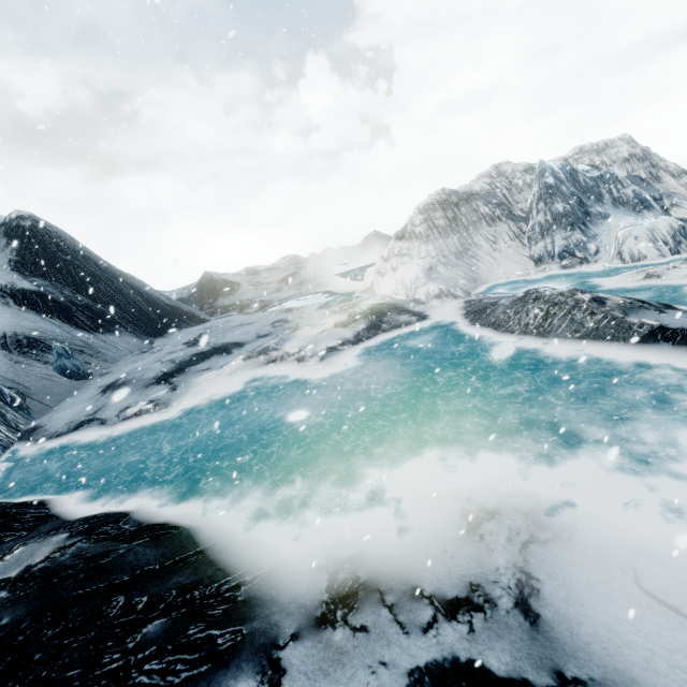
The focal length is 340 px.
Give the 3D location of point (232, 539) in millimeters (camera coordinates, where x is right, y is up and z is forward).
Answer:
(-1749, -3083, 5406)

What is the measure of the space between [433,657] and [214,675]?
82.5 inches

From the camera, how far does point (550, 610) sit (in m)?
3.38

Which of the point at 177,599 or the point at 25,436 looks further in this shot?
the point at 25,436

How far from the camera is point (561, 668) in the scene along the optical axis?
2.92 metres

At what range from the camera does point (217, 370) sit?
1403 centimetres

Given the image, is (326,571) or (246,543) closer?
(326,571)

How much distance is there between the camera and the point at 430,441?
22.3 feet

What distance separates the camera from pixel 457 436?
677cm

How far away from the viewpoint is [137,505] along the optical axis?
6914 mm

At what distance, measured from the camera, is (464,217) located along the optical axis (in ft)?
66.0

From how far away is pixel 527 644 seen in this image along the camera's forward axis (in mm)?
3121

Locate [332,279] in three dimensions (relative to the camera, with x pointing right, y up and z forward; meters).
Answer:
(-1.06, 5.98, 32.19)

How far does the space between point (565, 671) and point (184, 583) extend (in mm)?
4313

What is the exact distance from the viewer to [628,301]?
9336 millimetres

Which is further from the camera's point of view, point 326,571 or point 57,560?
point 57,560

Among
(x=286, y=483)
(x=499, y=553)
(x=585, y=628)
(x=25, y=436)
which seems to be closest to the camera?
(x=585, y=628)

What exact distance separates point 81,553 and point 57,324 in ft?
61.9

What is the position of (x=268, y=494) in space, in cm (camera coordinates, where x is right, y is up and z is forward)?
(-141, -286, 651)

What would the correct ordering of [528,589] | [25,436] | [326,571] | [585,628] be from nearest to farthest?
[585,628] → [528,589] → [326,571] → [25,436]

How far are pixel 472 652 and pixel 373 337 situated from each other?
10.6 metres

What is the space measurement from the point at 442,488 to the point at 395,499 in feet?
2.49

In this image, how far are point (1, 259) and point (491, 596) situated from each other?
2943 centimetres
